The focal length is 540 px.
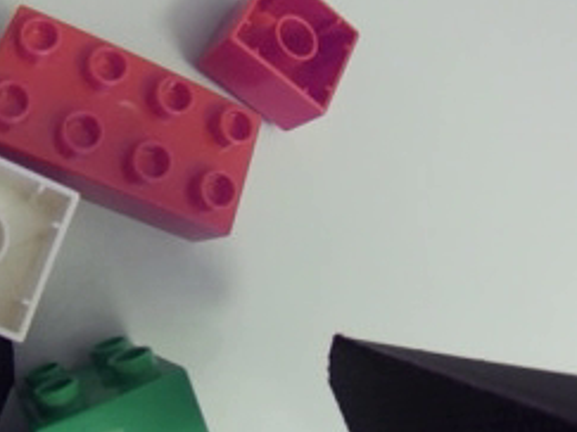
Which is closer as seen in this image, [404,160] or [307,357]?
[307,357]

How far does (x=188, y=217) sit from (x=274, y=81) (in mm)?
41

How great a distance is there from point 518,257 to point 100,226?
174 mm

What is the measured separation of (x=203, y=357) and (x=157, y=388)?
0.04 meters

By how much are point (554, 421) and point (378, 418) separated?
0.05 meters

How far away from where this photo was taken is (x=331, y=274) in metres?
0.16

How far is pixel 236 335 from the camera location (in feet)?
0.46

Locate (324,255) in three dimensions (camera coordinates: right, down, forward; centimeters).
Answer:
(1.1, 1.1, 15.8)

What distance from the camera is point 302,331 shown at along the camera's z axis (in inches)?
5.96

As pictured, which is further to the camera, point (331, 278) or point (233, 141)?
point (331, 278)

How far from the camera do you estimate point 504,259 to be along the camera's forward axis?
0.693 feet

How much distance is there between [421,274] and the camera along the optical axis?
181 millimetres

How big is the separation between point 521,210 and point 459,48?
0.241 feet

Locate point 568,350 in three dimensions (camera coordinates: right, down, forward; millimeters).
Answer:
(144, 66, 241)

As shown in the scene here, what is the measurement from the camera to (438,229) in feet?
0.62

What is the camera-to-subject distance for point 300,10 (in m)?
0.14

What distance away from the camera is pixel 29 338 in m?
0.11

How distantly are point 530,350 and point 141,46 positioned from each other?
0.20 metres

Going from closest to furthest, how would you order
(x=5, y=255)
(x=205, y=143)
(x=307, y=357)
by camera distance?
(x=5, y=255), (x=205, y=143), (x=307, y=357)

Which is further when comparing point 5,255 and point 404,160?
point 404,160

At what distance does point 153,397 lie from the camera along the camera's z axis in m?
0.09

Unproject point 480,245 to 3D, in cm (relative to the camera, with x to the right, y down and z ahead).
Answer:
(7.6, 1.1, 20.3)

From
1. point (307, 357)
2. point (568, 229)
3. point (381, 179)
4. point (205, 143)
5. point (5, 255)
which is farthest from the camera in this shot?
point (568, 229)
